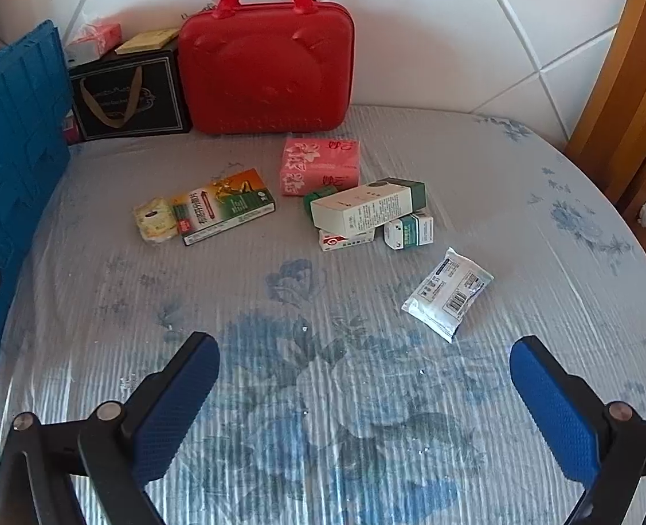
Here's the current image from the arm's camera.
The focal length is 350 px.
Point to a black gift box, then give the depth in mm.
[130, 96], 543 millimeters
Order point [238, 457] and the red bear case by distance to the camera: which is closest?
Point [238, 457].
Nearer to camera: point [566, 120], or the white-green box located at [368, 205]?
The white-green box located at [368, 205].
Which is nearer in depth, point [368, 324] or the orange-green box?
Point [368, 324].
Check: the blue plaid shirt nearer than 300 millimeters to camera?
Not in frame.
